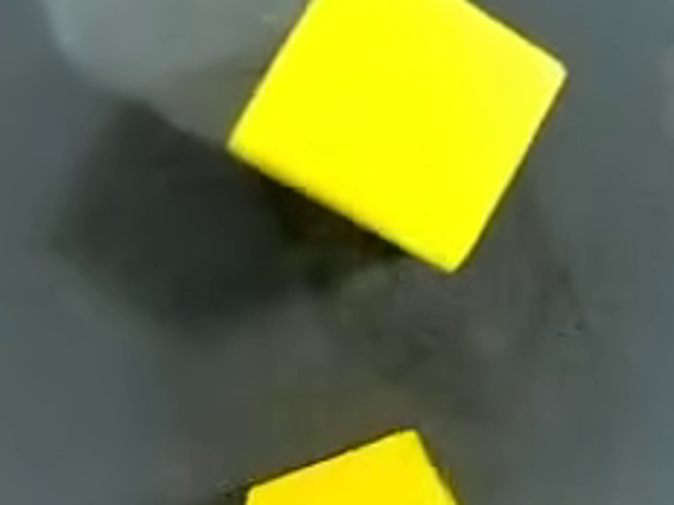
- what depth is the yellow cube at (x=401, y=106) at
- 6.4 cm
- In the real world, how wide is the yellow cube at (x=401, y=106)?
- 2.9 cm
